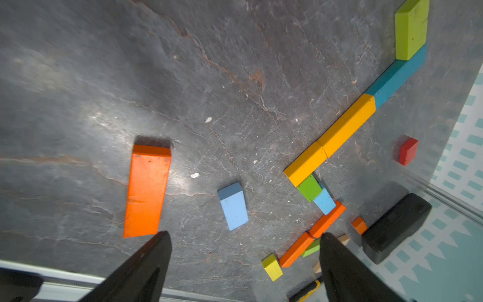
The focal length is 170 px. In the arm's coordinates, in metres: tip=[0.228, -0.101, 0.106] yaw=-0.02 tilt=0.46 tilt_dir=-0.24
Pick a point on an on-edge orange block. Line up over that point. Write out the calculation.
On-edge orange block: pixel (150, 158)
Where the gripper would land: (201, 151)
Error right in the picture ≈ -0.044 m
Error up in the picture ≈ 0.014 m, after correcting for the viewing angle (in raw pixels, the point is below the landing spot)
Picture right, in the arm's axes = (cos(yaw), sin(yaw)) = (cos(-0.02), sin(-0.02)) = (1.000, -0.020)
Picture up, in the arm's axes = (-sin(yaw), cos(yaw)) = (0.020, 1.000)
Move = error right × picture right + error up × picture up = -0.044 × (1.000, -0.020) + 0.014 × (0.020, 1.000) = (-0.044, 0.015) m
Target = tip + move = (0.228, -0.101) + (-0.044, 0.015) = (0.184, -0.086) m
Length of the move = √((-0.044)² + 0.015²) = 0.046 m
Lined up to begin with (within 0.02 m)? 0.046 ≥ 0.02, so no
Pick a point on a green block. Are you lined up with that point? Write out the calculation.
Green block: pixel (411, 14)
Where the gripper would land: (201, 151)
Error right in the picture ≈ 0.238 m
Error up in the picture ≈ 0.109 m
Picture right, in the arm's axes = (cos(yaw), sin(yaw)) = (cos(-0.02), sin(-0.02)) = (1.000, -0.020)
Picture up, in the arm's axes = (-sin(yaw), cos(yaw)) = (0.020, 1.000)
Move = error right × picture right + error up × picture up = 0.238 × (1.000, -0.020) + 0.109 × (0.020, 1.000) = (0.240, 0.104) m
Target = tip + move = (0.228, -0.101) + (0.240, 0.104) = (0.468, 0.003) m
Length of the move = √(0.240² + 0.104²) = 0.262 m
Lined up (within 0.02 m)? 0.262 ≥ 0.02, so no
